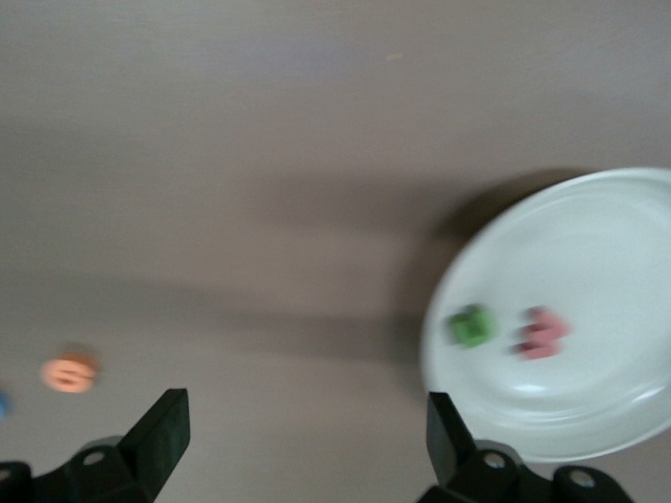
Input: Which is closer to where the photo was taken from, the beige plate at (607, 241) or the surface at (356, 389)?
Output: The beige plate at (607, 241) is the nearer one.
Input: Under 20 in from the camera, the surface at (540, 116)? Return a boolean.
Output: True
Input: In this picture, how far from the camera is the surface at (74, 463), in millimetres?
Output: I'd estimate 102 mm.
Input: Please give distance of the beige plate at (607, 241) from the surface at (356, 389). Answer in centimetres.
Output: Around 18.4 cm.
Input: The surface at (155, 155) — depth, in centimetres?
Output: Maybe 22.2 cm.
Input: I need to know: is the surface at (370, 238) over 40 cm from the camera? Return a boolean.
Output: False
